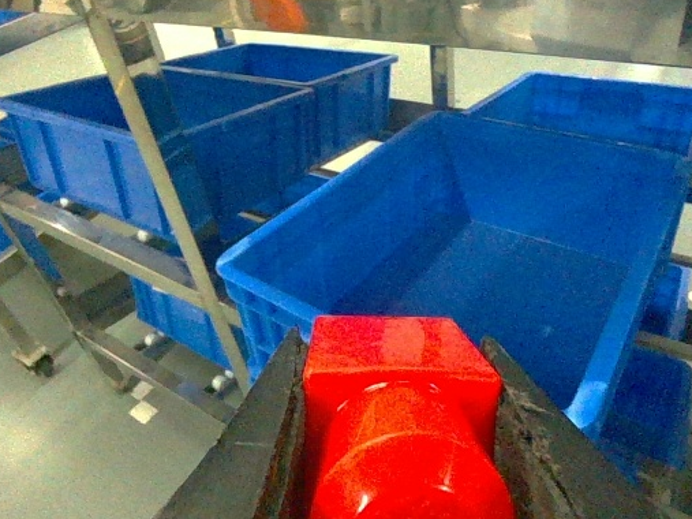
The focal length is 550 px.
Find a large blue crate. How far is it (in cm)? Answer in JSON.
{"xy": [512, 230], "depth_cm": 79.9}
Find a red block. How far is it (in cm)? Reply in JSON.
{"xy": [403, 394], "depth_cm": 8.1}
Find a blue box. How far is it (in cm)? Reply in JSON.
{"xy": [247, 127], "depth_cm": 88.6}
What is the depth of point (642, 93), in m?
0.999
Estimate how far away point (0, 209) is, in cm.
111.5
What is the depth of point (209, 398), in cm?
112.2
